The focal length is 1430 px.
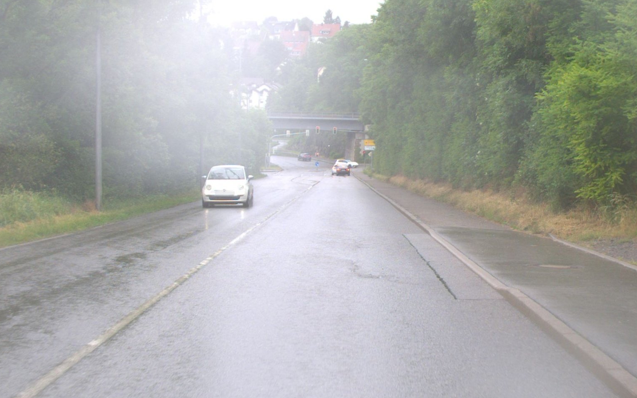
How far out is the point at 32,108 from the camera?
3858cm

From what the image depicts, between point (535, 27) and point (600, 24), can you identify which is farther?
point (535, 27)

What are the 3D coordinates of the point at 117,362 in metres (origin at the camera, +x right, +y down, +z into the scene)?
(-1.49, 1.21, 10.68)

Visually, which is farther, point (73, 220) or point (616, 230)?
point (73, 220)

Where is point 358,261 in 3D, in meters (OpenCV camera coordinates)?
(0.60, 0.92, 21.39)

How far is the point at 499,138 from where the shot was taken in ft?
151

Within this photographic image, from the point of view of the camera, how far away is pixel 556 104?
33968 millimetres

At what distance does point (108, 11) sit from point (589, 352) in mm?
30267

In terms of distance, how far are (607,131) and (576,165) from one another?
3.88m

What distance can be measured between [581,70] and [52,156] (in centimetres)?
1461

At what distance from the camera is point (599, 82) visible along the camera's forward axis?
88.9 ft

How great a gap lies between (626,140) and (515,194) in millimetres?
13735

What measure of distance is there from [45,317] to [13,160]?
82.9 ft

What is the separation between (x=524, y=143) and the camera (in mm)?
41081

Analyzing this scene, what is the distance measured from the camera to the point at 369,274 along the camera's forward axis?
18920mm

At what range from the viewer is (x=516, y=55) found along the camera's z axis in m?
40.2

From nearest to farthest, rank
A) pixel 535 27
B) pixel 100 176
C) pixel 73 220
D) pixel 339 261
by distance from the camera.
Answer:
pixel 339 261 < pixel 73 220 < pixel 535 27 < pixel 100 176

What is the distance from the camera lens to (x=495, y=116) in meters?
46.3

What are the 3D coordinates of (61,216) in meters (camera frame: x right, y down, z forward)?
(-6.00, 0.40, 33.52)

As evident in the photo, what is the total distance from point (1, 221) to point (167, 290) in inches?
516

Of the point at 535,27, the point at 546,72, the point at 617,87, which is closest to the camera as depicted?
the point at 617,87

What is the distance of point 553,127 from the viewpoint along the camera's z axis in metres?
33.6

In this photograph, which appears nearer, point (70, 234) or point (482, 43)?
point (70, 234)
